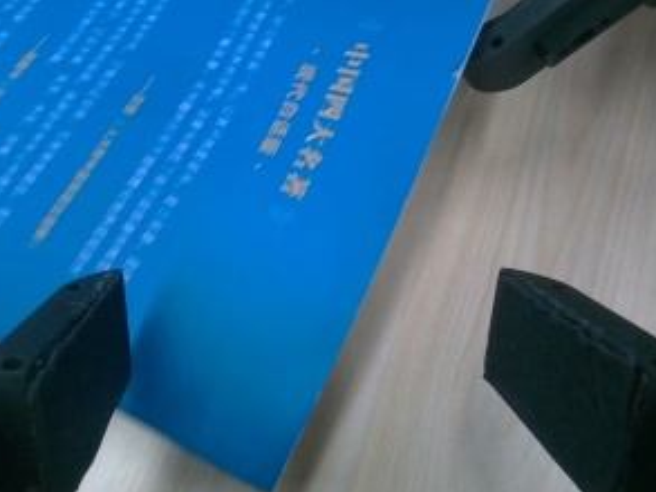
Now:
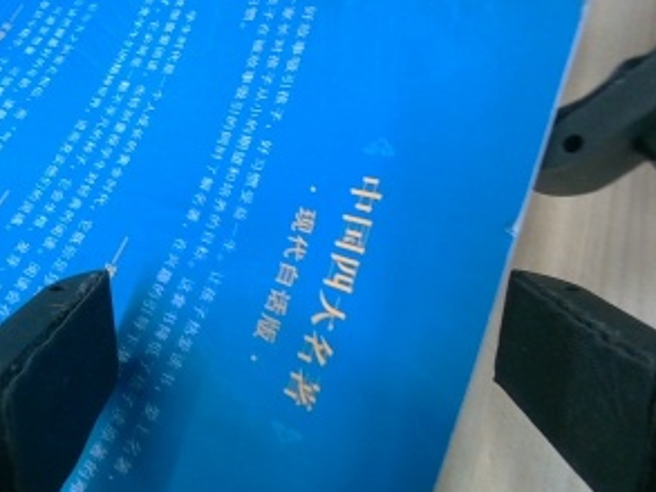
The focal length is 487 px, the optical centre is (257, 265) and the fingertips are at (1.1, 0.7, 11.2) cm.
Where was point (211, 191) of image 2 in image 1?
[228, 49]
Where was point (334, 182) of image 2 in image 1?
[333, 46]
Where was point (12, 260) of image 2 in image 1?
[53, 88]
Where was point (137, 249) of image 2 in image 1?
[162, 86]
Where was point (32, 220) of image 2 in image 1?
[69, 58]
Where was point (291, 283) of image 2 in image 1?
[292, 114]
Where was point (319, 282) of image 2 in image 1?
[314, 114]
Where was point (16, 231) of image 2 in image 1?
[55, 67]
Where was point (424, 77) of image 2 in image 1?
out of view
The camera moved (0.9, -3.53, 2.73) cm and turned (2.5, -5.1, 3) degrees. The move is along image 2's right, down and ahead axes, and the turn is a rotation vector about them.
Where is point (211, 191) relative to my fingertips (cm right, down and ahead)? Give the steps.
Match in image 1: (228, 49)
Lens distortion: small
Without the rotation = (228, 49) rotated by (-2.5, 5.1, -3) degrees = (261, 75)
Shift in y = 75 - 191 = -116 px
Pixels from centre = 75 - 265 = -190 px
Depth = (focal length * move down - pixels from centre * move ahead) / shift = (487 * (-3.53) - (-190) * 2.73) / (-116) = (-1719.11 - (-518.7)) / (-116) = -1200.41 / (-116) = 10.3 cm
Right of the camera = (x - centre x) * depth / focal length = (211 - 257) * 10.3 / 487 = -1.0 cm
Down from the camera = (y - centre y) * depth / focal length = (191 - 265) * 10.3 / 487 = -1.6 cm
Offset = (right, down, depth) - fingertips = (-1.0, -1.6, 10.3) - (1.1, 0.7, 11.2) = (-2.1, -2.3, -0.9) cm
Between the fingers? no
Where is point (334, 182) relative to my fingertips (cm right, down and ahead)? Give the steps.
Match in image 1: (333, 46)
Lens distortion: small
Without the rotation = (333, 46) rotated by (-2.5, 5.1, -3) degrees = (365, 63)
Shift in y = 63 - 182 = -119 px
Pixels from centre = 63 - 265 = -202 px
Depth = (focal length * move down - pixels from centre * move ahead) / shift = (487 * (-3.53) - (-202) * 2.73) / (-119) = (-1719.11 - (-551.46)) / (-119) = -1167.65 / (-119) = 9.8 cm
Right of the camera = (x - centre x) * depth / focal length = (334 - 257) * 9.8 / 487 = 1.5 cm
Down from the camera = (y - centre y) * depth / focal length = (182 - 265) * 9.8 / 487 = -1.7 cm
Offset = (right, down, depth) - fingertips = (1.5, -1.7, 9.8) - (1.1, 0.7, 11.2) = (0.4, -2.4, -1.4) cm
Between the fingers? no
